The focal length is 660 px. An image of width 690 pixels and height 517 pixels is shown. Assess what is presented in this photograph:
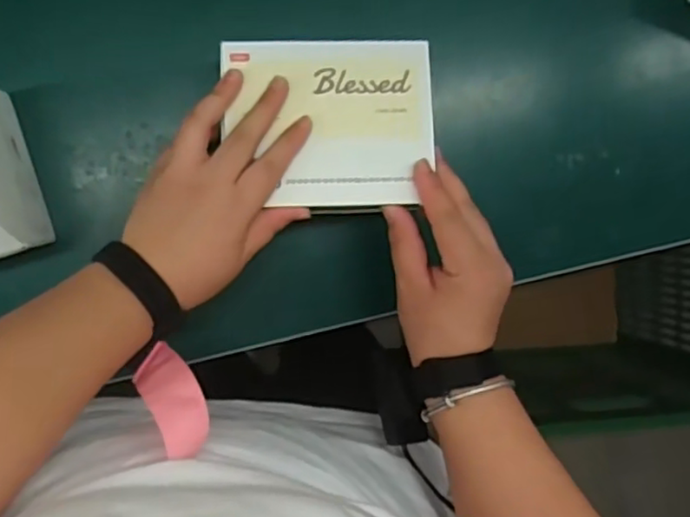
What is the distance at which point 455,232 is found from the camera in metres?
0.435

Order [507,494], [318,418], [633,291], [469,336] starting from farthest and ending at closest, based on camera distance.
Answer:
[633,291] → [318,418] → [469,336] → [507,494]

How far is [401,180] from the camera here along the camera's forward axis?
0.451 m

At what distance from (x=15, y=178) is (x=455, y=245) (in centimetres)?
29.5

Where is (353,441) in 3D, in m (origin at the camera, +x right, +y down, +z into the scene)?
(0.006, 0.134, 0.484)

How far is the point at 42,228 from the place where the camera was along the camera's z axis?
46.7 centimetres

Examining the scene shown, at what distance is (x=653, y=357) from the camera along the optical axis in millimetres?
1266

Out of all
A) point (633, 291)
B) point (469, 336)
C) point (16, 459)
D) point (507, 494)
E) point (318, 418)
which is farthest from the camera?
point (633, 291)

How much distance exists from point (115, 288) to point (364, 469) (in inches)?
8.09

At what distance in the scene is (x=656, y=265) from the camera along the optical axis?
121.6cm

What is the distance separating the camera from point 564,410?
41.25 inches

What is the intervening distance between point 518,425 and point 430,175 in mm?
172

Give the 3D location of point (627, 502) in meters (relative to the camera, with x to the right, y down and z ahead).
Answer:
(0.764, 0.665, 1.863)

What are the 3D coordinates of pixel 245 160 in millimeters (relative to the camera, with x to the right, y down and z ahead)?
(-65, -64, 420)

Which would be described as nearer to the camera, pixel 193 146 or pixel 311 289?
pixel 193 146

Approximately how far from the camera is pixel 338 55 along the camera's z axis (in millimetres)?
449

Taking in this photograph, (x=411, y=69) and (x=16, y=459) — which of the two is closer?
(x=16, y=459)

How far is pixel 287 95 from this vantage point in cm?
43.9

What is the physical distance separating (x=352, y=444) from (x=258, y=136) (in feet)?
0.756

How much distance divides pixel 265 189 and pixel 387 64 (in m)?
0.125

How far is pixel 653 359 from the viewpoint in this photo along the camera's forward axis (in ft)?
4.150

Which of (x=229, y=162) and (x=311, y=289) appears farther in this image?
(x=311, y=289)

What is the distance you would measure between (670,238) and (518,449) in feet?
0.919
